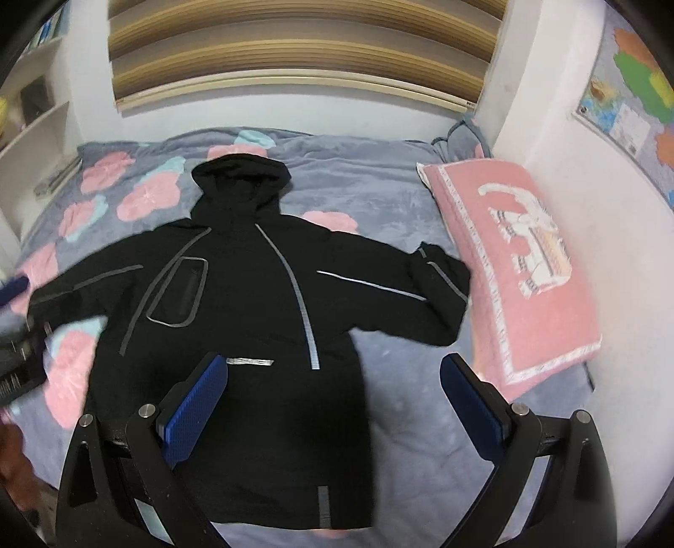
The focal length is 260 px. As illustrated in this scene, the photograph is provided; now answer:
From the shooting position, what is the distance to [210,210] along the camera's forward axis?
537 millimetres

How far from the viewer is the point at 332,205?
63.7 cm

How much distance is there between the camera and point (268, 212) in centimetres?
56.3

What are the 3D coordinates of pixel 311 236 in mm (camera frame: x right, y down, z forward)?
(-50, -95, 546)

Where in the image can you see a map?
(632, 105)

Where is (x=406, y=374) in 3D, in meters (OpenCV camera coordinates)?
(0.118, 0.154, 0.400)

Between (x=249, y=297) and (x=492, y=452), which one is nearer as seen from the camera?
(x=492, y=452)

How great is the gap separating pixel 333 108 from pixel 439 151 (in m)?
0.416

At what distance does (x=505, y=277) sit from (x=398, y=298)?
0.253 metres

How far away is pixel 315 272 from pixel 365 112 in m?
0.654

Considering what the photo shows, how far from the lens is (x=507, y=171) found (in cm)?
62.0

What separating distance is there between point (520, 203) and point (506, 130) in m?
0.316

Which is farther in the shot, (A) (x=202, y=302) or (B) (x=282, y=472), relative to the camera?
(A) (x=202, y=302)

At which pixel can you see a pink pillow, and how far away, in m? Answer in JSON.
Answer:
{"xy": [513, 261], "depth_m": 0.487}

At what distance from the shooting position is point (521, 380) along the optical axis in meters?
0.381

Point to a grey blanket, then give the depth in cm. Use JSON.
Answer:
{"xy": [379, 189], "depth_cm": 70.2}

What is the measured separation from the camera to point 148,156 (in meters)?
0.684

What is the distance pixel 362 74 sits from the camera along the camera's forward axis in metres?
0.629

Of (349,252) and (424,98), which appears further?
(424,98)

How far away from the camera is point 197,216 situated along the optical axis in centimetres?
52.8
